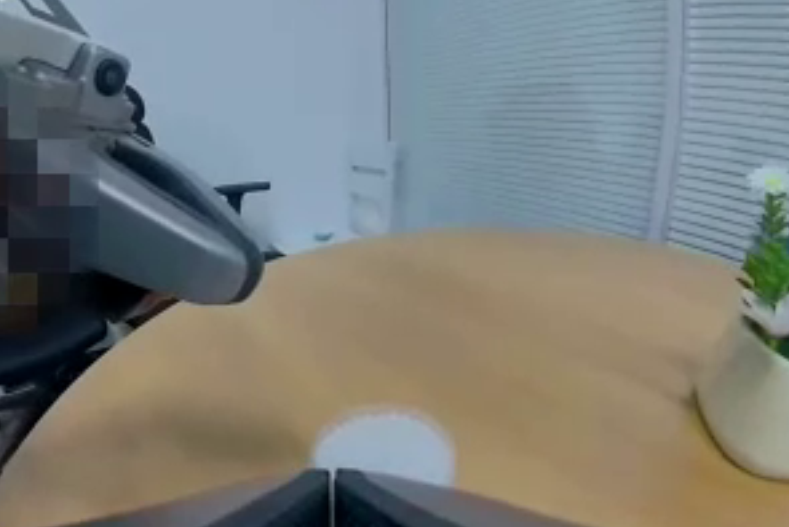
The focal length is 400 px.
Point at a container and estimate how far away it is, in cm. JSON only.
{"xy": [389, 450], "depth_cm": 15.1}
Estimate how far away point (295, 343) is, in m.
0.383
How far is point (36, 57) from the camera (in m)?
0.130
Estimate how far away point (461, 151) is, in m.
1.289
